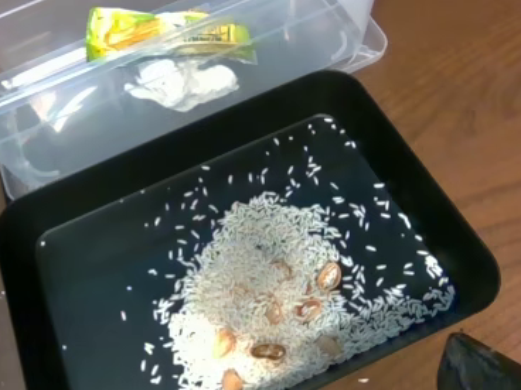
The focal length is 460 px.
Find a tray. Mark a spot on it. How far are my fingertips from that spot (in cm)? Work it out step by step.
Where the fingertips would meet: at (205, 372), depth ~ 9.5 cm
Tray: at (70, 277), depth ~ 31.9 cm
Ahead = object depth - fingertip depth = 31.9 - 9.5 = 22.4 cm
Right of the fingertips ~ -9.5 cm
Down from the fingertips ~ 1.6 cm
Straight-line distance = sqrt(ahead**2 + right**2 + down**2) = sqrt(22.4**2 + (-9.5)**2 + 1.6**2) = 24.4 cm
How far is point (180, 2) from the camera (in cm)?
41.1
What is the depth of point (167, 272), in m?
0.31
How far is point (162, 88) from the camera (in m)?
0.32
